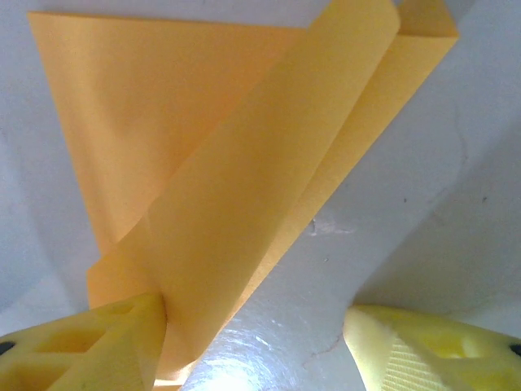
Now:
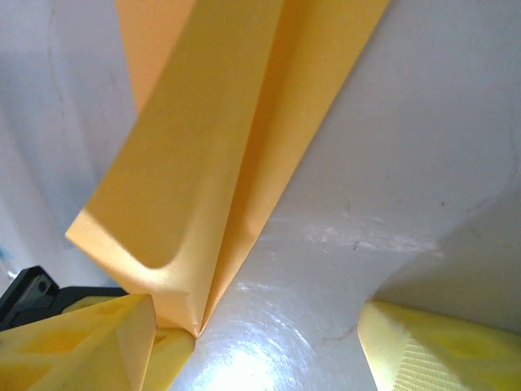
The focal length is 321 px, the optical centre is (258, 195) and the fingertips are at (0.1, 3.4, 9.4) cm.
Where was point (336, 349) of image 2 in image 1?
[326, 362]
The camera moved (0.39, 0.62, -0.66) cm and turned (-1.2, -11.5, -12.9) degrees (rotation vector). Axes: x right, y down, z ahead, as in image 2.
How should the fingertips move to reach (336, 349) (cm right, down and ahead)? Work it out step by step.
Match in image 1: (326, 362)
Lens distortion: small
With the camera's turn undone = (326, 362) rotated by (1.2, 11.5, 12.9) degrees = (354, 381)
Parallax in y = 381 - 349 = 32 px
Pixels from centre = 381 - 195 = 186 px
Depth = (focal length · move down - pixels from centre · move ahead) / parallax = (321 · 0.62 - 186 · (-0.66)) / 32 = (199.02 - (-122.76)) / 32 = 321.78 / 32 = 10.1 cm
Right of the camera = (x - centre x) · depth / focal length = (336 - 258) · 10.1 / 321 = 2.5 cm
Down from the camera = (y - centre y) · depth / focal length = (349 - 195) · 10.1 / 321 = 4.8 cm
Offset = (right, down, depth) - fingertips = (2.5, 4.8, 10.1) - (0.1, 3.4, 9.4) = (2.4, 1.4, 0.7) cm
Between the fingers? maybe
